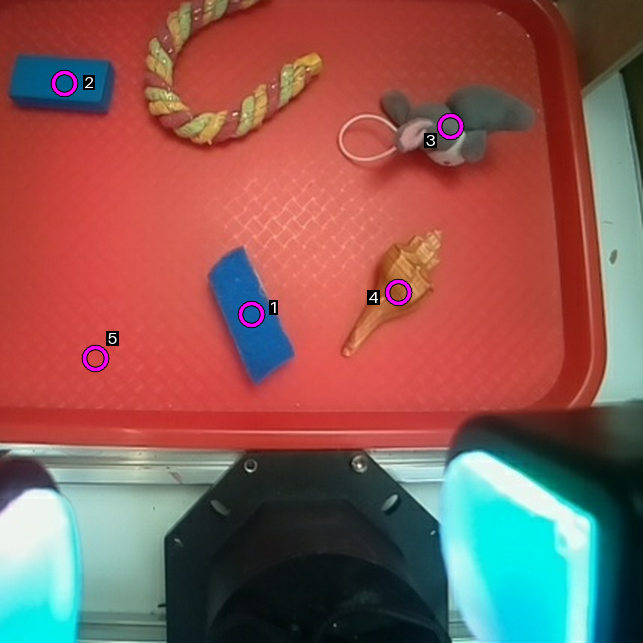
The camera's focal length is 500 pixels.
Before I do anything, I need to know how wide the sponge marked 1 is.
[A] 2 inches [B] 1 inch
[B]
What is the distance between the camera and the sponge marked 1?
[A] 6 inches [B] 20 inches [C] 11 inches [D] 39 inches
[C]
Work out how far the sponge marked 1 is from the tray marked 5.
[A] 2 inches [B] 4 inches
[B]
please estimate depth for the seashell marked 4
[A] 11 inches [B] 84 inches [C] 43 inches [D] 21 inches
[A]
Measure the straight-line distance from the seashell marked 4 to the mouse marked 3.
4 inches
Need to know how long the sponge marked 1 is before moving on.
3 inches
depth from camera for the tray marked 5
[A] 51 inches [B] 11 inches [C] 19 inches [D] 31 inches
[B]
